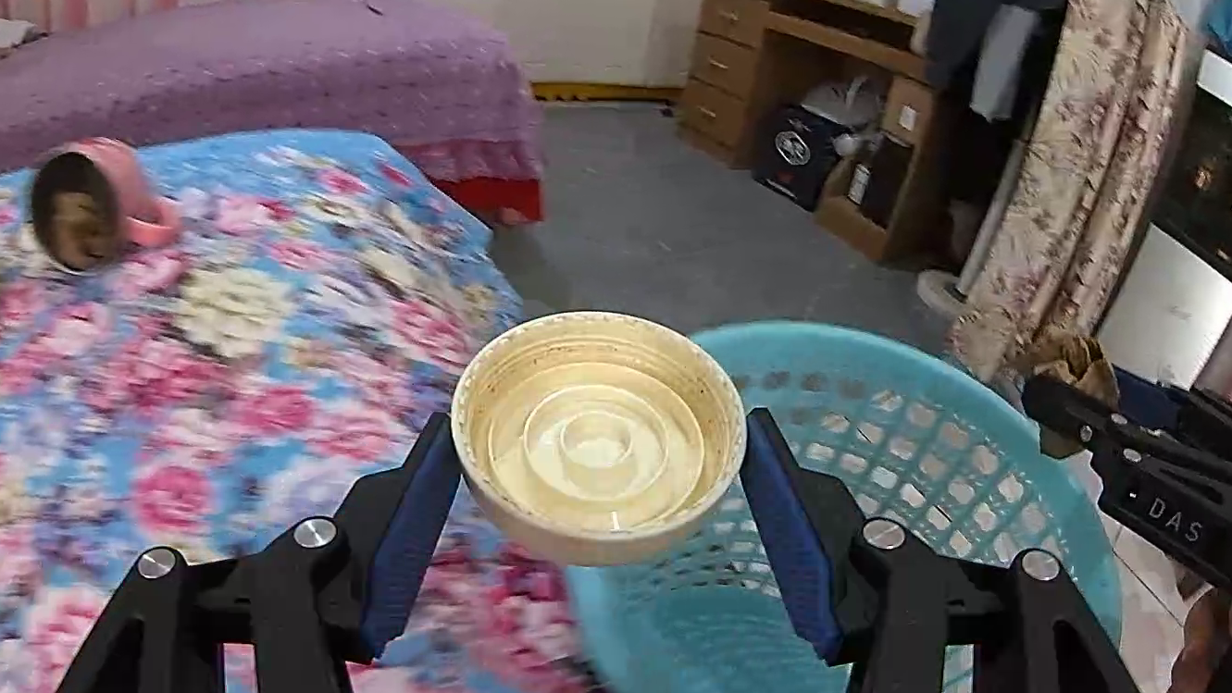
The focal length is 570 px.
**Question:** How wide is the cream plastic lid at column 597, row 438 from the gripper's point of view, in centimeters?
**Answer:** roughly 5.6 cm

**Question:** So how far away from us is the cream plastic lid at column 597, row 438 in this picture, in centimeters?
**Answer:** roughly 11.4 cm

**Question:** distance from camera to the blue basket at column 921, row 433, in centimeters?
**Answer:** roughly 27.4 cm

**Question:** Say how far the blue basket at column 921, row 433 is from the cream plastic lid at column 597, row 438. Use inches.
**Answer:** roughly 9.7 in

